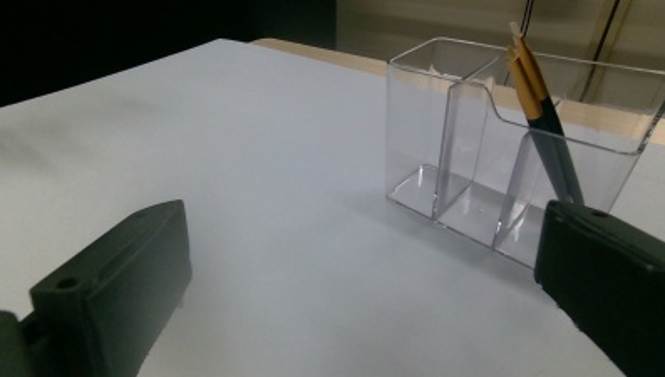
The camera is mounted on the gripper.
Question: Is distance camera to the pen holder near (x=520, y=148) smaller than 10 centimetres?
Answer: No

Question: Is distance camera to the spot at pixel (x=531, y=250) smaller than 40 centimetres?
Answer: Yes

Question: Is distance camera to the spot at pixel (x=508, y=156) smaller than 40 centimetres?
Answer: Yes

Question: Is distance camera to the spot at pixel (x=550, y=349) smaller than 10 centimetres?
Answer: No

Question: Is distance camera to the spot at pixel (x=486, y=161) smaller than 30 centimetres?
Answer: Yes

